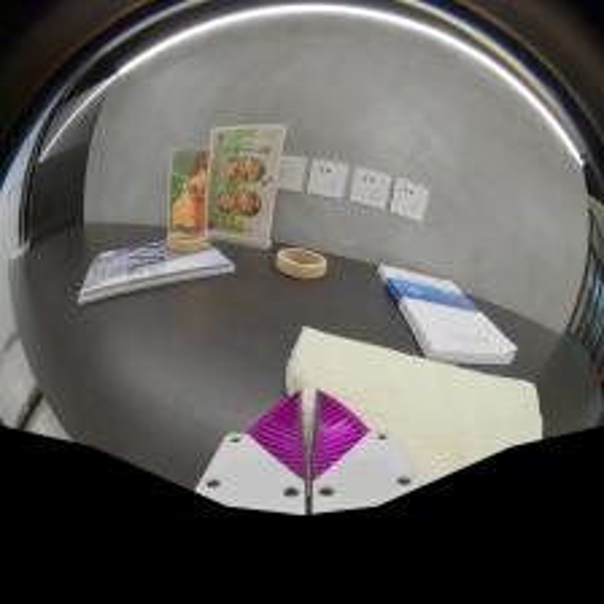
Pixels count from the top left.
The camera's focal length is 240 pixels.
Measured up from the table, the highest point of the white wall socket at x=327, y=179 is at 22.9 cm.
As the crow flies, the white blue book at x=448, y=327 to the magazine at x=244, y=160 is 55.5 cm.
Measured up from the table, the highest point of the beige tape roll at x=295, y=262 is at 2.9 cm.
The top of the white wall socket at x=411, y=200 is 22.4 cm above the table.
